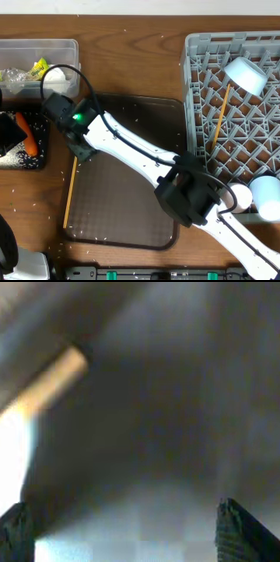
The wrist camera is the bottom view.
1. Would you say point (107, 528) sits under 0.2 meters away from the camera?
yes
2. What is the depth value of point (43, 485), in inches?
Looks like 3.9 inches.
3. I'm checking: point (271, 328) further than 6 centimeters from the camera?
yes
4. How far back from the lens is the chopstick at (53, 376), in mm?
87 millimeters, roughly.
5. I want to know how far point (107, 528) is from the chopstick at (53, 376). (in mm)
Straight line: 45 millimeters.
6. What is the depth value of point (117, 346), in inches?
It's 3.5 inches away.
